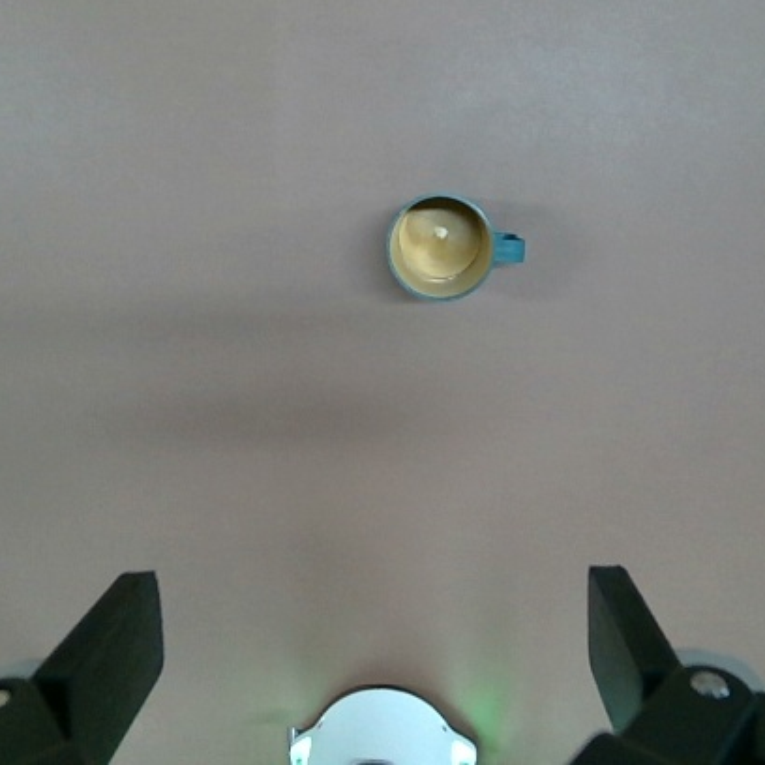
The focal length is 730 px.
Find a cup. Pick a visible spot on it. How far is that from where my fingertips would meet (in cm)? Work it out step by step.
Where the fingertips would meet: at (375, 582), depth ≈ 16.4 cm
Cup: at (445, 248), depth ≈ 63.8 cm
Forward = object depth − fingertip depth = 63.8 − 16.4 = 47.4 cm
Right of the fingertips ≈ 3.1 cm
Down from the fingertips ≈ -12.1 cm
Straight-line distance = √(forward² + right² + down²) = √(47.4² + 3.1² + (-12.1)²) = 49.0 cm
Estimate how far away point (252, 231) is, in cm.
64.5
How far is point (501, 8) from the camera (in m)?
0.597
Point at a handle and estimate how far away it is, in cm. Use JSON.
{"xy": [507, 244], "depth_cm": 61.4}
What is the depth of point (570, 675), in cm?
72.5
